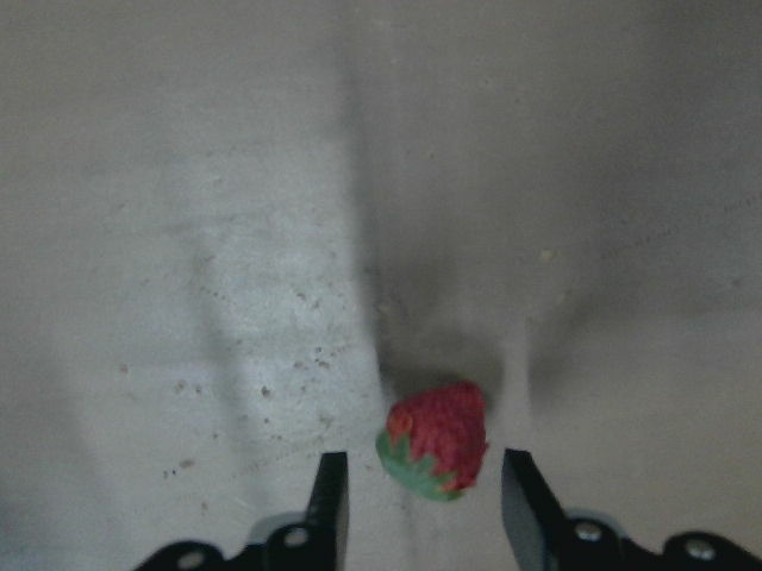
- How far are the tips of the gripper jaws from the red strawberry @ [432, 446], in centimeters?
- Roughly 1.3 centimeters
